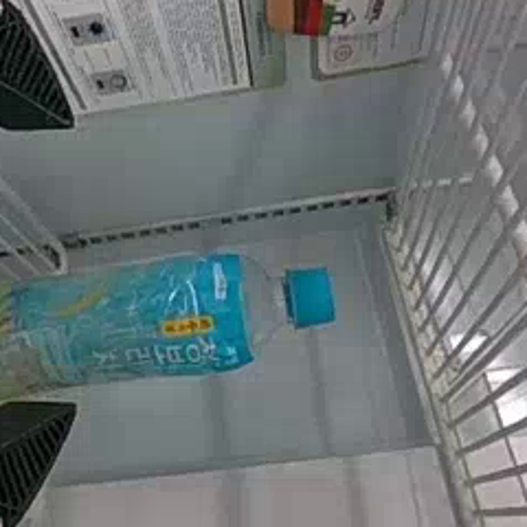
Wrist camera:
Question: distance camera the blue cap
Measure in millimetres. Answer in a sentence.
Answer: From the look of it, the blue cap is 236 millimetres from the camera.

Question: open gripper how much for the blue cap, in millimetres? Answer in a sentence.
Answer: In reality, the blue cap is 23 millimetres wide.

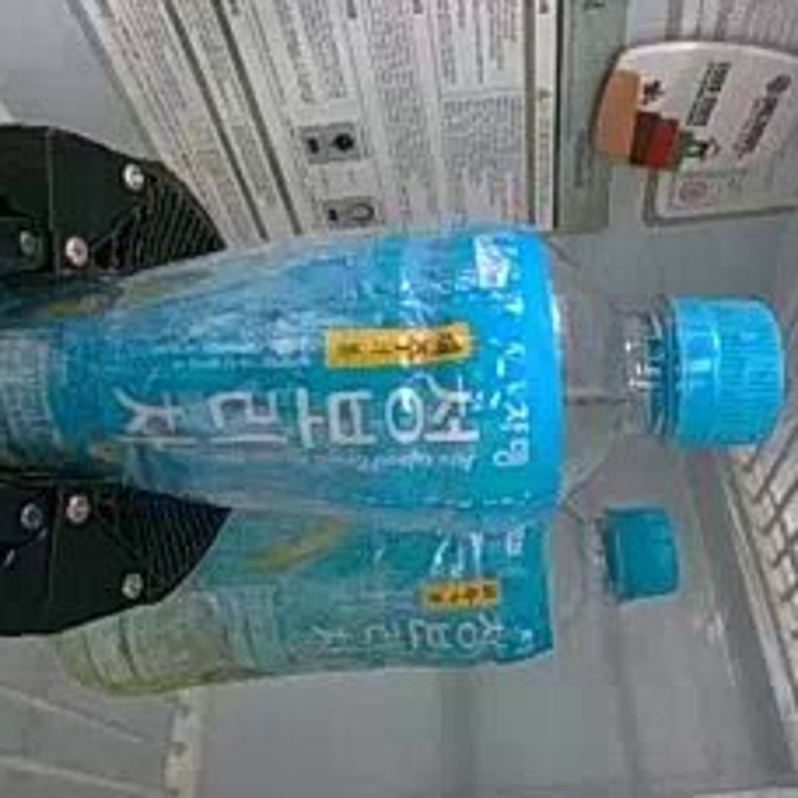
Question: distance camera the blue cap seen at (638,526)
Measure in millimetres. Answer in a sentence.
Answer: From the look of it, the blue cap seen at (638,526) is 253 millimetres from the camera.

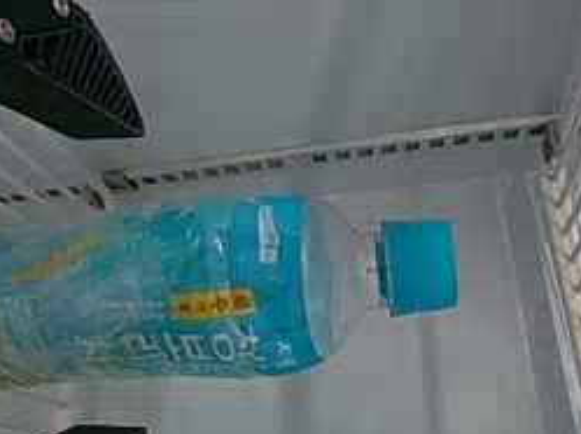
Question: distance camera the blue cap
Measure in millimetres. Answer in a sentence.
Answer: From the look of it, the blue cap is 152 millimetres from the camera.

